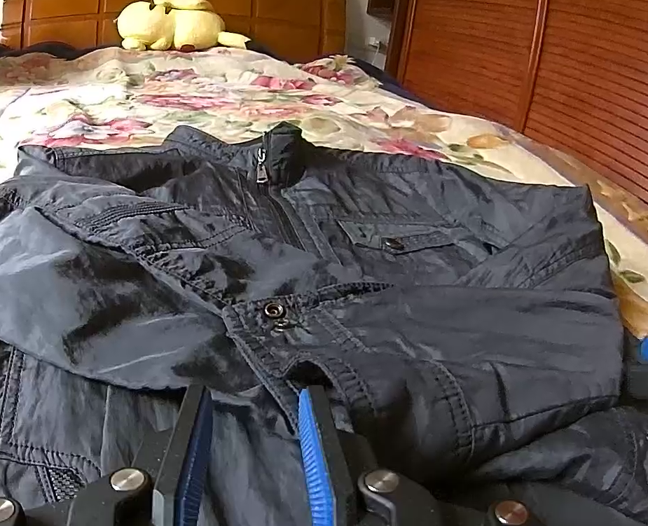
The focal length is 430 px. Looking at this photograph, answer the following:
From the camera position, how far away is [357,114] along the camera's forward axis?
866 mm

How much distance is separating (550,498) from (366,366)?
0.093 m

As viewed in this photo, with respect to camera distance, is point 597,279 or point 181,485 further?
point 597,279

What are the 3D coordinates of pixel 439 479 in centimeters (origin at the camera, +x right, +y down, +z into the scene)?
(4.4, 7.6, 13.8)

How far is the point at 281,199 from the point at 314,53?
1488 mm

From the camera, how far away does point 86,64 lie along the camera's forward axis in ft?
3.505

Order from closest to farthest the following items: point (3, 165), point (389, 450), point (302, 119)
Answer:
point (389, 450), point (3, 165), point (302, 119)

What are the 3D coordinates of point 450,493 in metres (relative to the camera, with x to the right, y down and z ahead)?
(0.050, 0.085, 0.142)

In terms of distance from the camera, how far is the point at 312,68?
1.433 m

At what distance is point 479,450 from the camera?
13.9 cm

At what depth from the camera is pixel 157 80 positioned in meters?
1.006

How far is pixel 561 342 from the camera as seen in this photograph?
0.187 m

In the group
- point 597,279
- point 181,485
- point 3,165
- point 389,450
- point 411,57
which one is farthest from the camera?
point 411,57

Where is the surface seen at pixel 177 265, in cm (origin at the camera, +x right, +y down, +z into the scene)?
(-8.3, 0.1, 23.9)

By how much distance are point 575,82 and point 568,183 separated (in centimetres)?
42.7

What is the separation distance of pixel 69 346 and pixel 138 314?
0.135 feet

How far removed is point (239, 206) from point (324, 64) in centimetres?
131.1

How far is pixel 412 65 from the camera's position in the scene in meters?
1.443

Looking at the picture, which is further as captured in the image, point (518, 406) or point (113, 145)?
point (113, 145)

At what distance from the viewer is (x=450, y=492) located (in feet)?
0.469

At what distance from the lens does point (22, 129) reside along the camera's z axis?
21.01 inches

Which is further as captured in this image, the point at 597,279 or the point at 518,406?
the point at 597,279
